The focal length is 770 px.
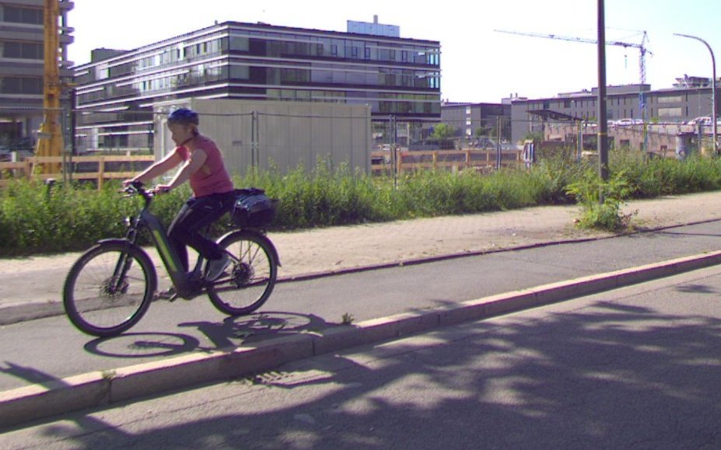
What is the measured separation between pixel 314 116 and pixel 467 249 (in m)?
13.2

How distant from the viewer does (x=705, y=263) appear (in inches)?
393

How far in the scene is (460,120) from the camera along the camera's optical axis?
58.9ft

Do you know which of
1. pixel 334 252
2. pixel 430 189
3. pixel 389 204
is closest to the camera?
pixel 334 252

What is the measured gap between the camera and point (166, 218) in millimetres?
6434

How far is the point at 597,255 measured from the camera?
32.7ft

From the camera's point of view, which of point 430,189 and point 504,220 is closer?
point 504,220

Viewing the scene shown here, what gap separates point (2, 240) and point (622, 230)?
30.0 ft

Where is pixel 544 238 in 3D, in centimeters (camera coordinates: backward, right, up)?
(-1138, 275, -19)

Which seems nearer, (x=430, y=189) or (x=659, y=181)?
(x=430, y=189)

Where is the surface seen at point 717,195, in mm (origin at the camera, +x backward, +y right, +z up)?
(-18672, 8882, 678)

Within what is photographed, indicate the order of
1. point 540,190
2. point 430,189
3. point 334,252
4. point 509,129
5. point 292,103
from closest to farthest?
1. point 334,252
2. point 430,189
3. point 540,190
4. point 509,129
5. point 292,103

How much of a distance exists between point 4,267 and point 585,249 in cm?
722

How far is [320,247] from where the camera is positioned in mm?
10671

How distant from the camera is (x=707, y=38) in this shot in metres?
23.8

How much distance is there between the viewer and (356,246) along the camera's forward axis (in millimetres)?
10685

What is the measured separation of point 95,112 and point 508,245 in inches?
279

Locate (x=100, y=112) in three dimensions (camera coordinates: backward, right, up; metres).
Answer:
(-12.99, -4.27, 1.81)

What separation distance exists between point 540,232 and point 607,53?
3.40 meters

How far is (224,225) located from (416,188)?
9248mm

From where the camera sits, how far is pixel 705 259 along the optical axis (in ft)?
32.7

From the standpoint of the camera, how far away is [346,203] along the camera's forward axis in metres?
13.7

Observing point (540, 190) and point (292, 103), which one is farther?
point (292, 103)
